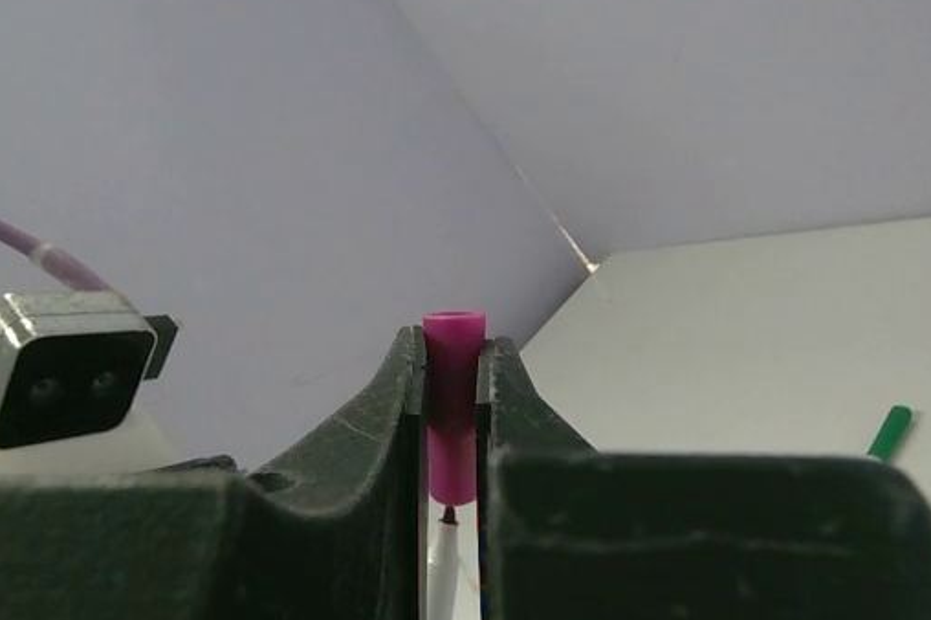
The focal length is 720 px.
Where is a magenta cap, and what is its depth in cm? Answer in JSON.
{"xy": [453, 332], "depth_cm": 14.1}
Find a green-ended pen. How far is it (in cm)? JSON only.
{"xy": [897, 422], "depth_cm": 43.5}
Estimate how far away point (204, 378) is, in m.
0.739
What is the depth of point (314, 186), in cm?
81.2
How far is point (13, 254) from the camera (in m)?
0.652
